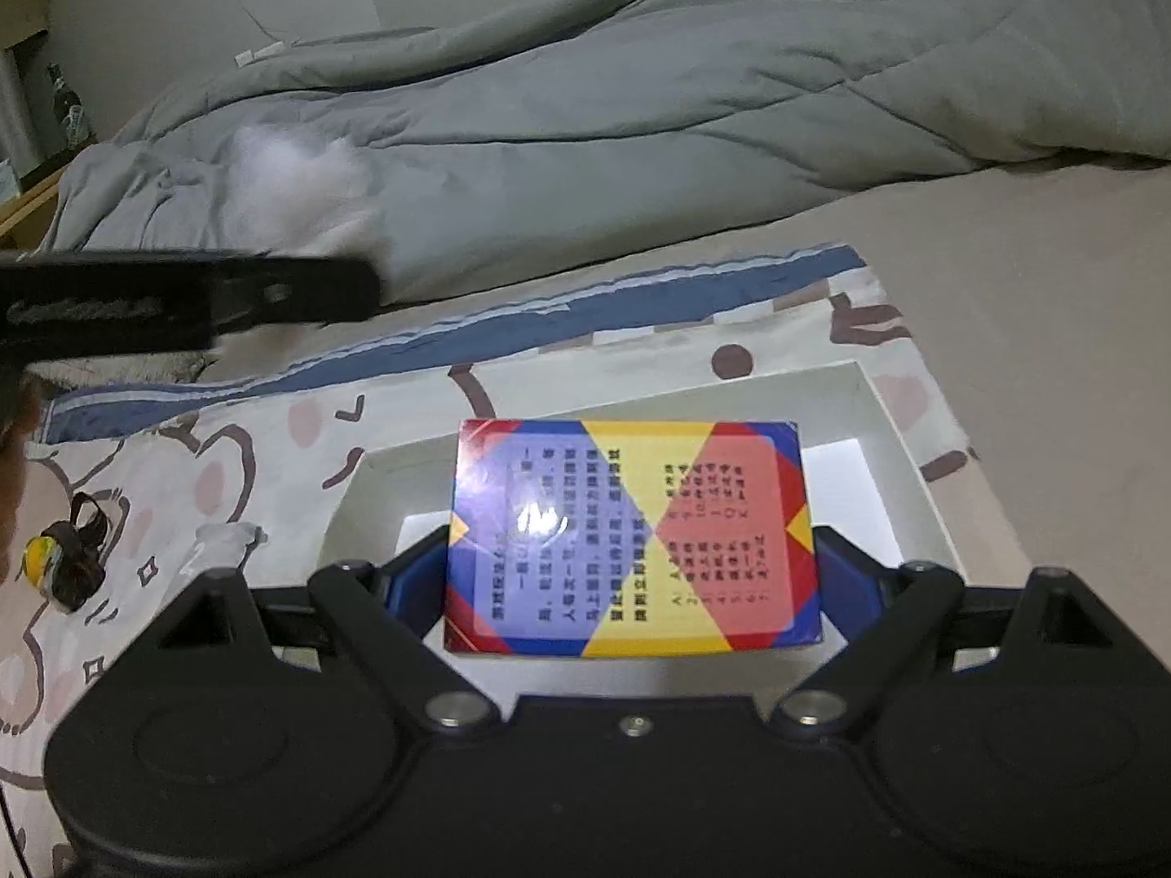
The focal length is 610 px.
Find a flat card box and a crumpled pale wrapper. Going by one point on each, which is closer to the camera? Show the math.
Flat card box: at (633, 536), depth: about 12.3 cm
Crumpled pale wrapper: at (225, 540), depth: about 32.8 cm
Comparison: 12.3 < 32.8
Closer to the camera: flat card box
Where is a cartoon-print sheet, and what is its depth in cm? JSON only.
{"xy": [245, 439], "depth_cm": 39.2}
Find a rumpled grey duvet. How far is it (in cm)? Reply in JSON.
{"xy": [710, 88], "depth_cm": 51.0}
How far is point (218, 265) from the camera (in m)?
0.097
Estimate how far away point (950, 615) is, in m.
0.074
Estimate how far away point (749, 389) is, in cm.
29.2
